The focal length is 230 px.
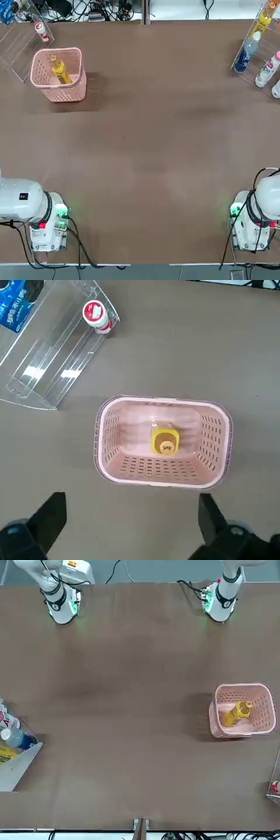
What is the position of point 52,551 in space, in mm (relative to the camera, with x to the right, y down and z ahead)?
(-277, 418, 714)

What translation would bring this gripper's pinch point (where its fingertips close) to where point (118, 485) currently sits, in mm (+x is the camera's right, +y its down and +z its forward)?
(-62, 147, 532)

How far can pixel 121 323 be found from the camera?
2.108 feet

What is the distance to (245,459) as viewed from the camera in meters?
0.668

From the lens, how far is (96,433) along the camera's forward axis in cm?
49.6

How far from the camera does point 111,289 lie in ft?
2.079

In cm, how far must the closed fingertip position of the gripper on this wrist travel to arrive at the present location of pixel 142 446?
51.3

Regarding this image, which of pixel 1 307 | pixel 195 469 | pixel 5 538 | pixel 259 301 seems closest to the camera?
pixel 5 538

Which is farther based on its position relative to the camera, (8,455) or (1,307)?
(8,455)

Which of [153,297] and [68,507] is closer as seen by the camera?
[153,297]

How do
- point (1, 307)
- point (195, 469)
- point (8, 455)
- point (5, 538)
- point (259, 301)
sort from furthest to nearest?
point (8, 455) > point (259, 301) > point (195, 469) > point (1, 307) > point (5, 538)

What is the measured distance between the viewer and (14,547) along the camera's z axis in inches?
3.36

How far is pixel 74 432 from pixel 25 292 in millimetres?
379

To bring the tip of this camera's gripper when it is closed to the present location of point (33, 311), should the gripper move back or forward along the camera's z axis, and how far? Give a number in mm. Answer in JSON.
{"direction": "forward", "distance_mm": 324}

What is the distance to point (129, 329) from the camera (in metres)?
0.644

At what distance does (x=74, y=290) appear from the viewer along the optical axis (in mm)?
630

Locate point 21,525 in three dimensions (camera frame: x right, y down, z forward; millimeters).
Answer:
(-55, 49, 104)

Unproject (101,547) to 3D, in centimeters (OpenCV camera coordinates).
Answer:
(-12.0, 40.3, 70.7)

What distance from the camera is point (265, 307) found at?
0.626m

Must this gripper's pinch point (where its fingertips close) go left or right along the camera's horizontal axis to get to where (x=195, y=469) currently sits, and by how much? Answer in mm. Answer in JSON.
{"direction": "right", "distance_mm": 150}

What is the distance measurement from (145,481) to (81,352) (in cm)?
39.9

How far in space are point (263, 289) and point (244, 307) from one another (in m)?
0.072

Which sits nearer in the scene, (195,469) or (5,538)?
(5,538)

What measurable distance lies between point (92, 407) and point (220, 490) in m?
0.462

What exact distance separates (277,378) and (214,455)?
1.041ft

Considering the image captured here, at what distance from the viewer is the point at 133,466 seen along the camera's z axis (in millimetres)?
595

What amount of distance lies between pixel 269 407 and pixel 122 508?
0.535 m
